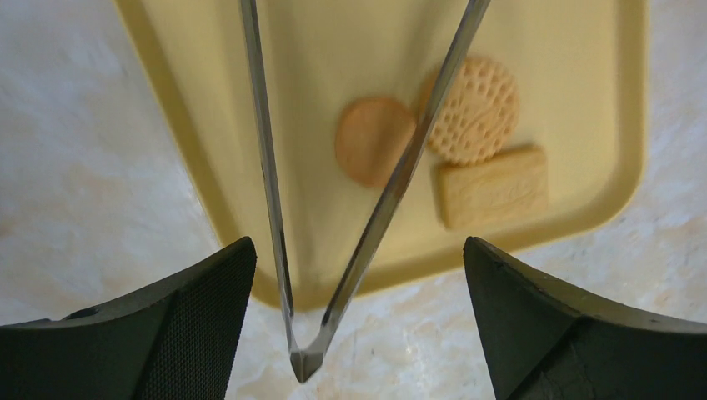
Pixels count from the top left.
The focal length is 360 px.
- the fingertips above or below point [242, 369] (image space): above
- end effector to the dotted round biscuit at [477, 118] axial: 57 millimeters
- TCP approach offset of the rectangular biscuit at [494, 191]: 41 millimeters
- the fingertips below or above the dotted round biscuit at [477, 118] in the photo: below
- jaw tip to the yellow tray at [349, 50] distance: 89 millimeters
